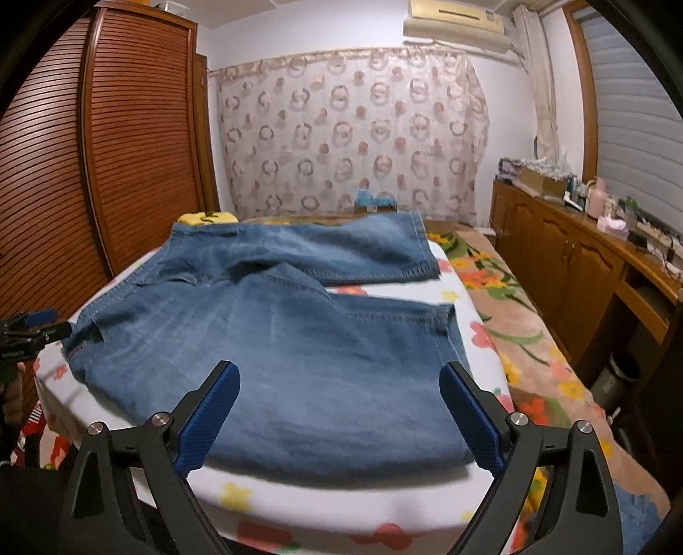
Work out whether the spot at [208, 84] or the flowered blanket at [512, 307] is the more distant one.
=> spot at [208, 84]
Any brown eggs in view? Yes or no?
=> No
